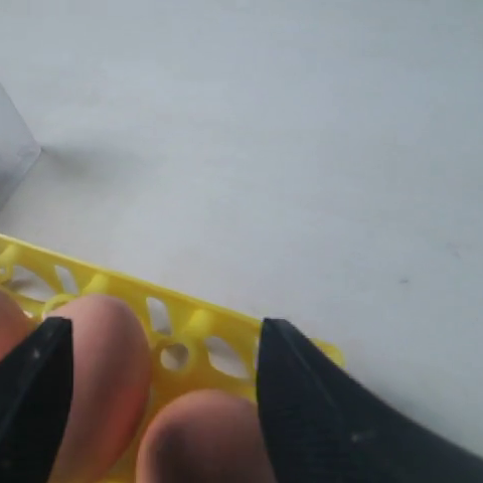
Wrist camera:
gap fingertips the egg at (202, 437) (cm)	3
